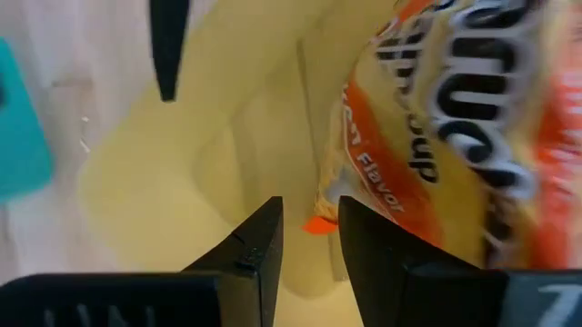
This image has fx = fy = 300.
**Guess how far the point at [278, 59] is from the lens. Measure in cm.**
16.1 centimeters

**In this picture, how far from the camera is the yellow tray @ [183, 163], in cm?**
17.8 centimeters

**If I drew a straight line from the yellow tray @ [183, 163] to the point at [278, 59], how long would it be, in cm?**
8.3 centimeters

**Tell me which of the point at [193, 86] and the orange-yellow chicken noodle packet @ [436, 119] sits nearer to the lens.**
the orange-yellow chicken noodle packet @ [436, 119]

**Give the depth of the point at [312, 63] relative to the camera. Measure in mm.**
157 millimeters

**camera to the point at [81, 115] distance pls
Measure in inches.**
7.5 inches

